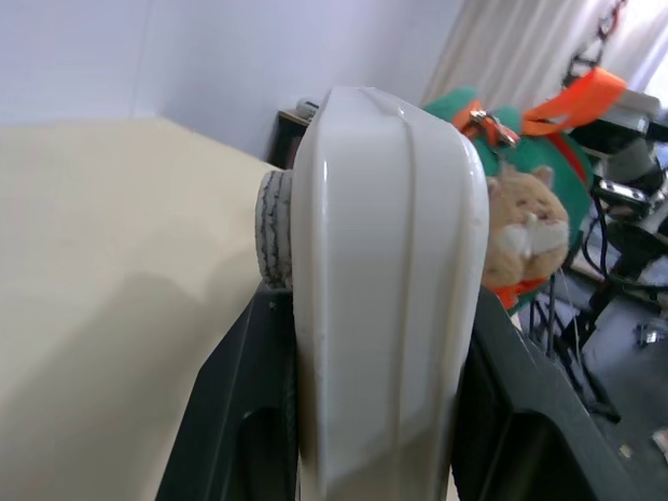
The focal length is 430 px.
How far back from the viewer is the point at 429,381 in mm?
62

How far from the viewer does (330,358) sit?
6.1 centimetres

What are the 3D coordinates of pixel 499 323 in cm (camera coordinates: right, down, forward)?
(2.6, 1.2, 6.8)

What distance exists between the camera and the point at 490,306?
0.072 meters

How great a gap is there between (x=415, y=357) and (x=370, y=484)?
2.2 centimetres

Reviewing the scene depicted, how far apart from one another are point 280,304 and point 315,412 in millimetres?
19

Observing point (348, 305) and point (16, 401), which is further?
point (16, 401)

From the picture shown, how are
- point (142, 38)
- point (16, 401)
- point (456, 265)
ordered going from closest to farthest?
point (456, 265) → point (16, 401) → point (142, 38)

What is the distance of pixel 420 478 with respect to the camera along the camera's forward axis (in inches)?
2.59

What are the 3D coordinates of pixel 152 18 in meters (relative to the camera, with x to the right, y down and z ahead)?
(-0.280, -0.358, 0.645)

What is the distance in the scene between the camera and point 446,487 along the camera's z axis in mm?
68

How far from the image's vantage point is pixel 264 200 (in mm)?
73

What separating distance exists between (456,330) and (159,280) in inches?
11.70

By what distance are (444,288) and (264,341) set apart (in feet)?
0.090

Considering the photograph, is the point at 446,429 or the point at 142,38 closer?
the point at 446,429

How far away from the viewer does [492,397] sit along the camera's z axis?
0.056 metres

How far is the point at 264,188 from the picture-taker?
0.074m

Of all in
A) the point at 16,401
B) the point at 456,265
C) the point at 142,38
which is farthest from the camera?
the point at 142,38

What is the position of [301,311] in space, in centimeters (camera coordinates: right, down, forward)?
(-0.5, 0.9, 6.2)

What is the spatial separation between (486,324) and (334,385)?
26 mm

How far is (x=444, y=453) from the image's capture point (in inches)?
2.56

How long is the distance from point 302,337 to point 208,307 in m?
0.268

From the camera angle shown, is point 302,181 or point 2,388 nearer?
point 302,181
